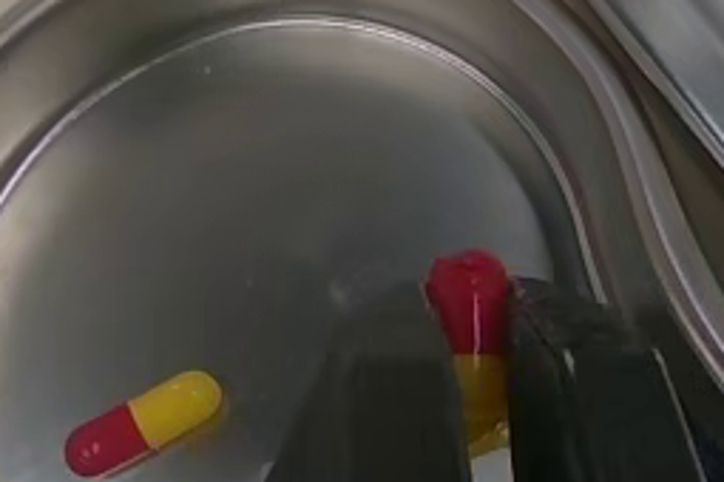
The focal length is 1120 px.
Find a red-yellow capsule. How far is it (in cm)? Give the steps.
Location: (160, 418)
Opposite edges: (67, 464), (219, 388)
Size in the image = sqrt((219 - 67)^2 + (464 - 388)^2) = 170 px
Physical size: about 2.3 cm
Depth = focal length * physical size / size in the image = 1120 * 2.3 / 170 = 15.2 cm
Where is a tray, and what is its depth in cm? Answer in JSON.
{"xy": [237, 126], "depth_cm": 16.7}
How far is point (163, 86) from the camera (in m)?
0.17
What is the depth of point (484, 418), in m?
0.10
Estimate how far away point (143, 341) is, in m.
0.16
